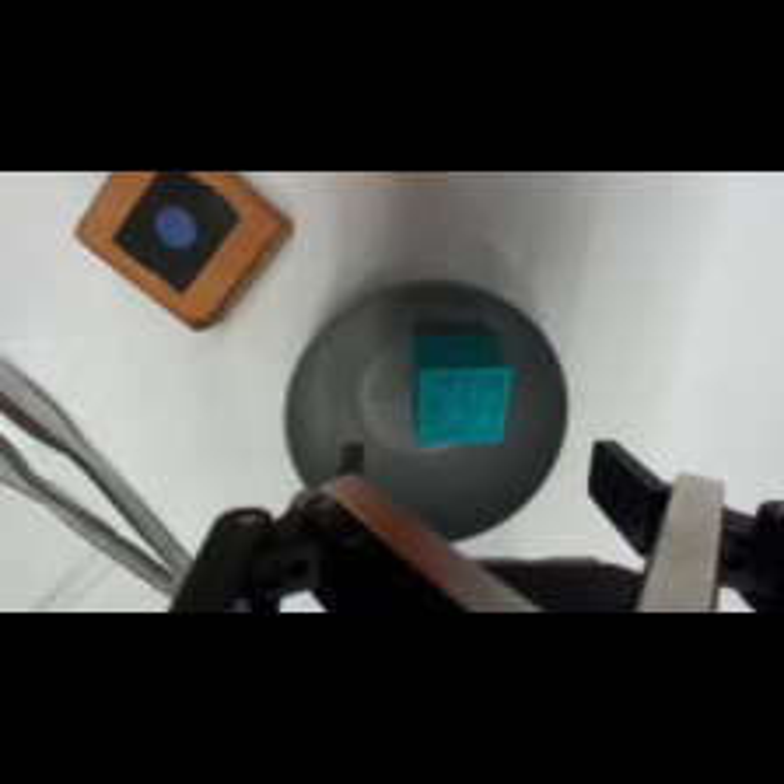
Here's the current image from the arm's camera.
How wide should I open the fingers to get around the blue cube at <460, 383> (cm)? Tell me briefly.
Just about 5.4 cm.
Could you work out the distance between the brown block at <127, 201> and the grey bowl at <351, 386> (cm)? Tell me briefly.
~17.3 cm
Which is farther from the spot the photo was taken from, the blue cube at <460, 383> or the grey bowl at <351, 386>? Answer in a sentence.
The grey bowl is deeper.
